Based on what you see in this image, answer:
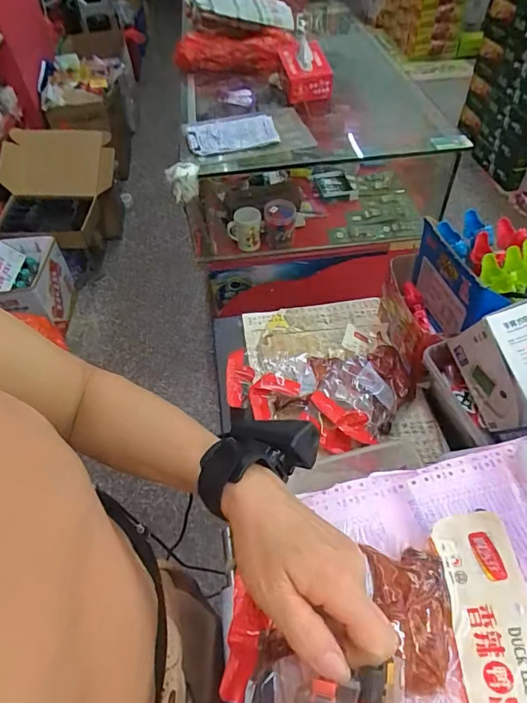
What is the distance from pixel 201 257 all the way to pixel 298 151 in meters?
0.373

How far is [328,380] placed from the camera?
0.705 metres

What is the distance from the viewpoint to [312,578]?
246 millimetres

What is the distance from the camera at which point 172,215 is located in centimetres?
220.9

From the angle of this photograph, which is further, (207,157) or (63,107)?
(63,107)

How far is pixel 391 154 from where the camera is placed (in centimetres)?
102.9

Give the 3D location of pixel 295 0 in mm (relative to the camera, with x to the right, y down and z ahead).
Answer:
(153, -1695, 2120)

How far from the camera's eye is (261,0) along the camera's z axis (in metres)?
1.318

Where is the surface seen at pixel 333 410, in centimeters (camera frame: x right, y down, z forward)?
(10.7, 9.1, 67.2)

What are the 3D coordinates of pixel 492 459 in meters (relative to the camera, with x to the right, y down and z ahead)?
(0.227, 0.107, 0.435)

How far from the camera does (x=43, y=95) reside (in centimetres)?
212.4

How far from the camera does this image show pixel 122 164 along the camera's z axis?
2.387 meters

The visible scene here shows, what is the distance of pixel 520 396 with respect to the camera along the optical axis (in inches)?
20.42

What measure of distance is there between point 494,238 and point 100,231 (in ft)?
6.162

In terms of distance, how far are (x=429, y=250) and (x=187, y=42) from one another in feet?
3.924

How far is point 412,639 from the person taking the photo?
32.6 centimetres

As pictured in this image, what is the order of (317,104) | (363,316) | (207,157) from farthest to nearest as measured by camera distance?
(317,104) > (207,157) > (363,316)

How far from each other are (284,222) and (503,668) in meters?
1.005

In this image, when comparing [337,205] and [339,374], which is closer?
[339,374]

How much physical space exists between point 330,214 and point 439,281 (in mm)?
642

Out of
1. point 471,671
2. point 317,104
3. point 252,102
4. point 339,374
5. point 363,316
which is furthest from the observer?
point 317,104

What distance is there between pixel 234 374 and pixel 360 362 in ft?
0.685

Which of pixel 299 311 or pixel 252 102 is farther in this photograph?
pixel 252 102
